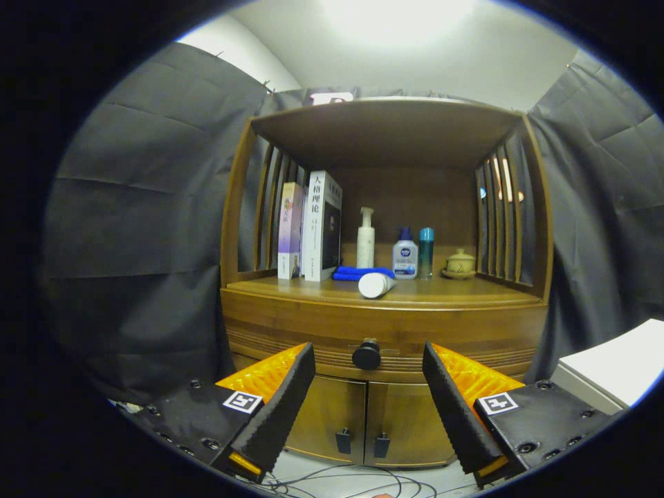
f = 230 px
the white pump bottle at [366, 238] distance from viewpoint (centimeters) = 56.9
the lidded cup at [460, 263] distance from viewpoint (centimeters) = 49.3
the closed drawer at [384, 335] distance from viewpoint (centimeters) = 28.5
the small blue-capped bottle at [404, 254] distance from viewpoint (centimeters) = 52.8
the spot at [392, 406] distance from viewpoint (centimeters) = 27.3
the spot at [367, 278] distance from viewpoint (centimeters) = 32.1
